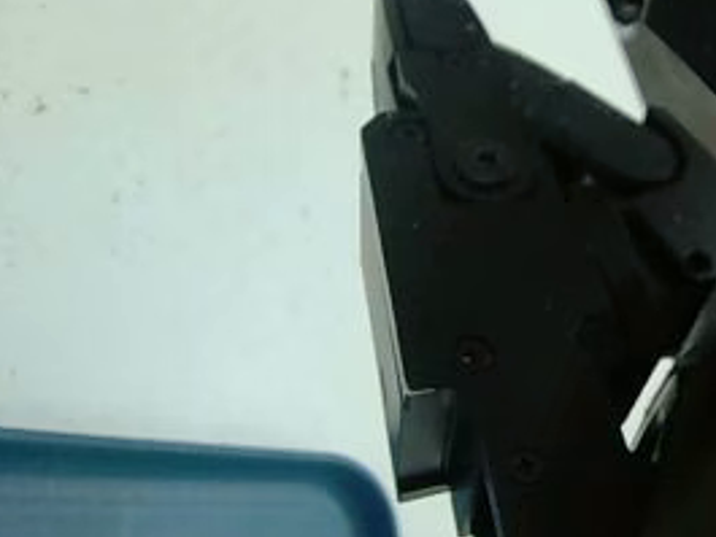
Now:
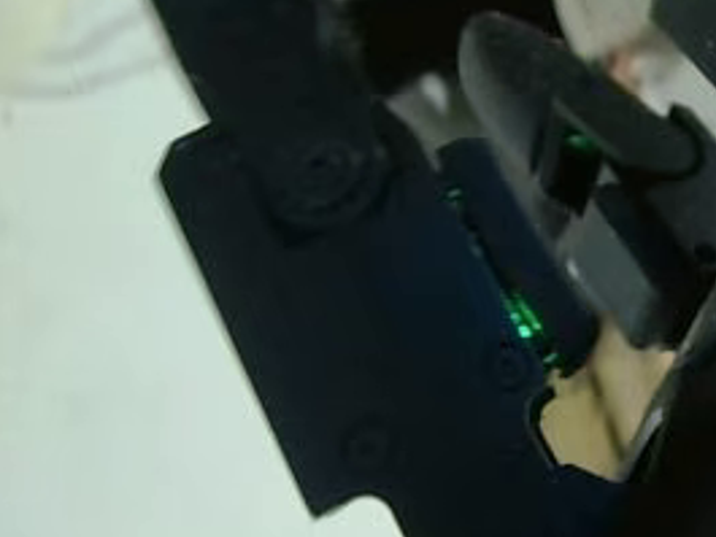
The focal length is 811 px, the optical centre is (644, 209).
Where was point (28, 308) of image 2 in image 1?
[364, 4]
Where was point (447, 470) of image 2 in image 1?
on the gripper
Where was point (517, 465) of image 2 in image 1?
on the gripper
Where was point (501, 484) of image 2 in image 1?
on the gripper
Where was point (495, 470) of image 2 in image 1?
on the gripper
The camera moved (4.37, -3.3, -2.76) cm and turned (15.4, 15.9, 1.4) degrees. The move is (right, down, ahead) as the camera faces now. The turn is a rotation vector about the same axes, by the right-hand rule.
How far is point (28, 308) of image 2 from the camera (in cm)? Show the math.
In image 1: (364, 4)
Lens distortion: small
With the camera's turn undone = (364, 4) rotated by (-15.4, -15.9, -1.4) degrees = (88, 225)
Disparity in y = 225 − 308 = -83 px
Pixels from centre = 225 − 209 = 16 px
Depth = (focal length × move down − pixels from centre × move ahead) ÷ disparity = (811 × (-3.3) − 16 × (-2.76)) ÷ (-83) = (-2676.3 − (-44.16)) ÷ (-83) = -2632.14 ÷ (-83) = 31.7 cm
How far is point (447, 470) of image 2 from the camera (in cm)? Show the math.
In image 1: it moves with the camera, so can't triangulate
Depth ≈ 6.9 cm
